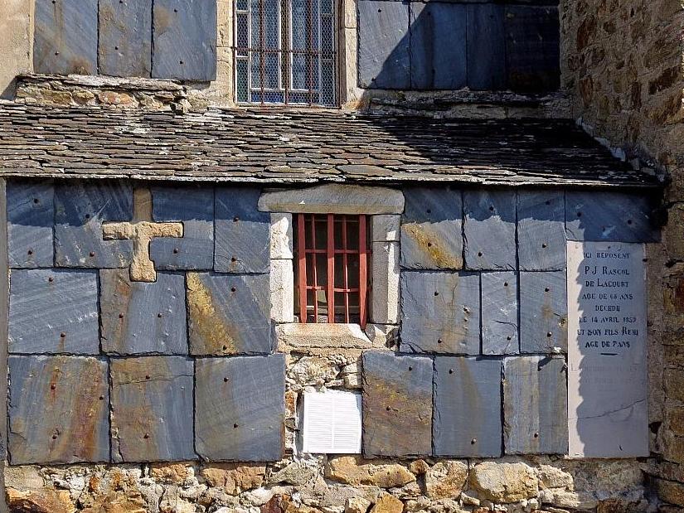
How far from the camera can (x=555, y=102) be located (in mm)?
8277

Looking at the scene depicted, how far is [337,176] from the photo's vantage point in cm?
661

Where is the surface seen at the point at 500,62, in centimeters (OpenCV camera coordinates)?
(137, -168, 836)

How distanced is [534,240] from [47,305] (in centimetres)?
341

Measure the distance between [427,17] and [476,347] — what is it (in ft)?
10.1

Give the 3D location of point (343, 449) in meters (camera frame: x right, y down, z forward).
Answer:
(0.01, 1.34, 6.70)

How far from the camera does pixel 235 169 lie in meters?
6.56

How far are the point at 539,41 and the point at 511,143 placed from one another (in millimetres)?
1396

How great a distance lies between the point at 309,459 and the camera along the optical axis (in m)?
6.71

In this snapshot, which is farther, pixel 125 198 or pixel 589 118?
pixel 589 118

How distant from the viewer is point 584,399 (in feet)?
22.8

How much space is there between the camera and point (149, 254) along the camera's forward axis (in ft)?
21.3

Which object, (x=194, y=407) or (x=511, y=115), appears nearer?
(x=194, y=407)

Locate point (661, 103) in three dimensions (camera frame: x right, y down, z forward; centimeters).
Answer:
(229, -110, 698)

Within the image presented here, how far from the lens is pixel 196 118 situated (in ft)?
24.7

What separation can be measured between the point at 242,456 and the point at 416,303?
5.27ft

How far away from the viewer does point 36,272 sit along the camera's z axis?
635cm

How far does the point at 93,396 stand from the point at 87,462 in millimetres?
439

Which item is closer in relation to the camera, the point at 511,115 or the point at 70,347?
the point at 70,347

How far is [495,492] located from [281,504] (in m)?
1.51

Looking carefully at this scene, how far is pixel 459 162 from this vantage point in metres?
7.01
